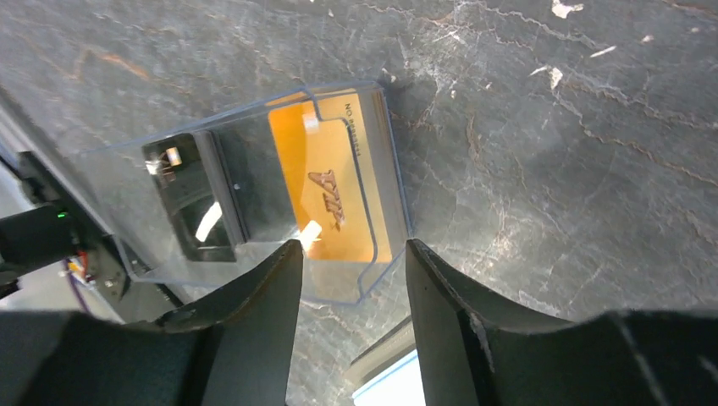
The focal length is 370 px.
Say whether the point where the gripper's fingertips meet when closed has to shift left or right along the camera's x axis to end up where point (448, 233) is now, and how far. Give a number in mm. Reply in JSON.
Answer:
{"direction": "right", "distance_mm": 50}

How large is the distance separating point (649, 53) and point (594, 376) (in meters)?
0.145

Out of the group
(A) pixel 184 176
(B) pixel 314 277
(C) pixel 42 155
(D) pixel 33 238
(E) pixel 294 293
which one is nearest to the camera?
(E) pixel 294 293

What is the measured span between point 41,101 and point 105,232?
0.483 feet

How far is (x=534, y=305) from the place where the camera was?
18.6 centimetres

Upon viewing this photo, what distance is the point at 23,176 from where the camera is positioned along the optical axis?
0.434 meters

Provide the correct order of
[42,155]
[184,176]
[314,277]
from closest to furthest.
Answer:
[184,176] < [314,277] < [42,155]

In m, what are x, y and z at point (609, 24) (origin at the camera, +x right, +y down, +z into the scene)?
(0.094, -0.067, 0.135)

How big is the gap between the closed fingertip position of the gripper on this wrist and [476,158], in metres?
0.075

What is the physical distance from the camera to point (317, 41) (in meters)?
0.196

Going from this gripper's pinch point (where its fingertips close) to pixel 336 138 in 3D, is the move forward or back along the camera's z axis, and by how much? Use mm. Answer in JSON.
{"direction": "forward", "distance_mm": 27}

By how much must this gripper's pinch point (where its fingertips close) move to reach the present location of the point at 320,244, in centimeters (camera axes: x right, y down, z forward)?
(-1.9, 0.5, 5.5)

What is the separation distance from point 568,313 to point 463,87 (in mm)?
121

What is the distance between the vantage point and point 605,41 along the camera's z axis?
13.7cm

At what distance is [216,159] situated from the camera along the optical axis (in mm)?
246

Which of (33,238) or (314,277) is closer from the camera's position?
(314,277)

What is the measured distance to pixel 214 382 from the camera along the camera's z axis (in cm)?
6.0

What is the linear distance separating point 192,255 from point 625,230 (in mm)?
256

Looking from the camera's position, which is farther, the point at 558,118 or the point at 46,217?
the point at 46,217

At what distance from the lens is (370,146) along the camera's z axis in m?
0.174

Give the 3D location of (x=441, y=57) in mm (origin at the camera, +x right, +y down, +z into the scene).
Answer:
(39, -68, 168)

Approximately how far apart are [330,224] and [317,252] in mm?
21

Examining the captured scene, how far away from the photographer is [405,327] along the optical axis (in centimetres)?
22.8

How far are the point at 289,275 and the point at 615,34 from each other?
0.147m

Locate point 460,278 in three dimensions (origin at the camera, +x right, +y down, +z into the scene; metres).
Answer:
(0.028, 0.020, 0.100)

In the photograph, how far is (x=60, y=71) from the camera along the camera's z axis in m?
0.335

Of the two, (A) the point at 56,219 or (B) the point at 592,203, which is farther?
(A) the point at 56,219
